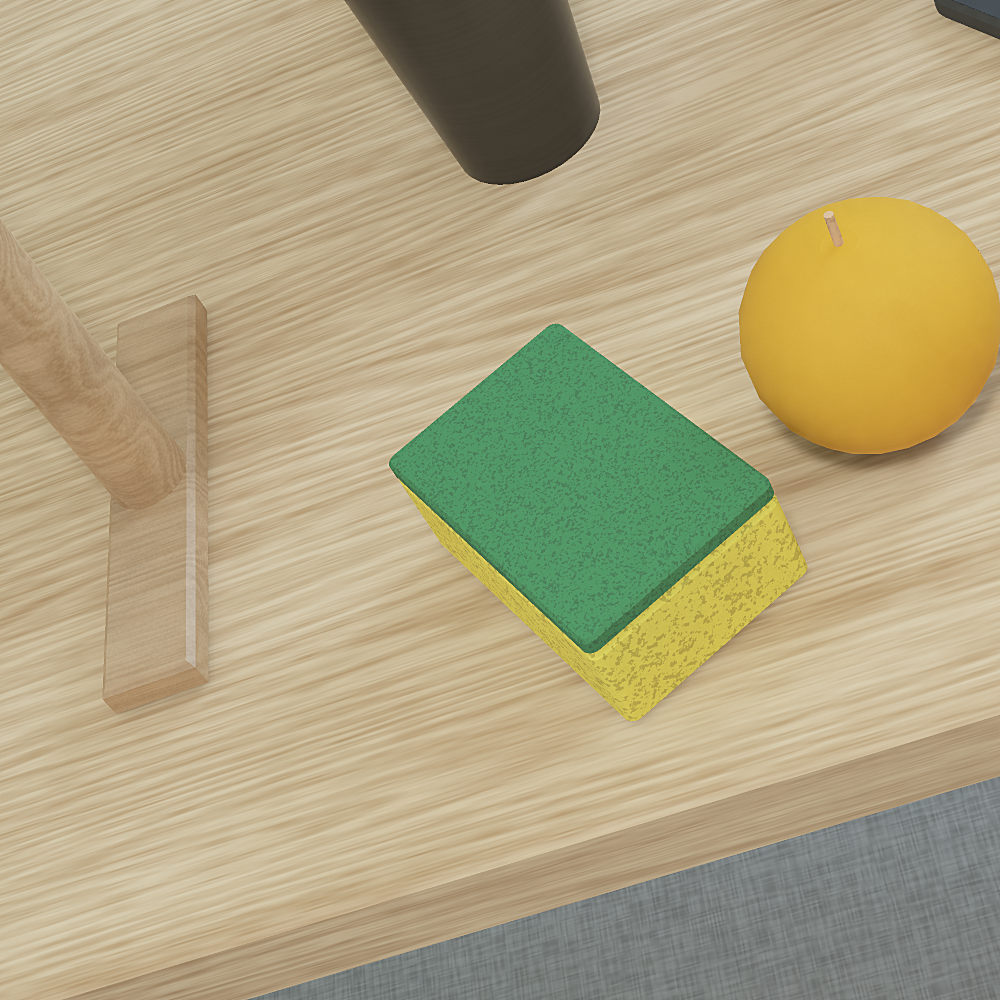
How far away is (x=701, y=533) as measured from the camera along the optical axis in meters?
0.484

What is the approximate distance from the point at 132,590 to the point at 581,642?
0.170 m

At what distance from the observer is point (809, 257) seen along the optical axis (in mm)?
496

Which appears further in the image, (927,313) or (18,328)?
(18,328)

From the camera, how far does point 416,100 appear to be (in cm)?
64.3

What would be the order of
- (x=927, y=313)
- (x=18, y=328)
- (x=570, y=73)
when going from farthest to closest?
(x=570, y=73) > (x=18, y=328) > (x=927, y=313)

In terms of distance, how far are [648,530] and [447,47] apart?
0.637 feet

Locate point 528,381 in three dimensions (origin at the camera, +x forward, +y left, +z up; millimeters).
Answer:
(540, -8, 32)

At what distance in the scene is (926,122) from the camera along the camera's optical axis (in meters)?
0.601

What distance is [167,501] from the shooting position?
0.607m

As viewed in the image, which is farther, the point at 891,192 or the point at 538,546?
the point at 891,192

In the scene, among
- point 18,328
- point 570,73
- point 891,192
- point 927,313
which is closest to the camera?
point 927,313

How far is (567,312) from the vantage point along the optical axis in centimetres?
60.9

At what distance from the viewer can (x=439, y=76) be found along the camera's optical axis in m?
0.619

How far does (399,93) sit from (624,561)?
286mm

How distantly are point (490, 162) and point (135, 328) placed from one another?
13.2 centimetres

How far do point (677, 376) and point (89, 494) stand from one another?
0.200 metres

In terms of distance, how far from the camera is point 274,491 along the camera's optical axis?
61.0cm

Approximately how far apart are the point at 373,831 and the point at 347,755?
2.7cm

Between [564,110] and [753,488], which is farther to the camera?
[564,110]

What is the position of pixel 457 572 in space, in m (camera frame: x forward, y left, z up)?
(0.560, 0.012, -0.021)

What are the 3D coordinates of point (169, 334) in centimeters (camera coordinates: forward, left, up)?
(65.9, 11.0, 5.5)

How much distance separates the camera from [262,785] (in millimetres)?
539
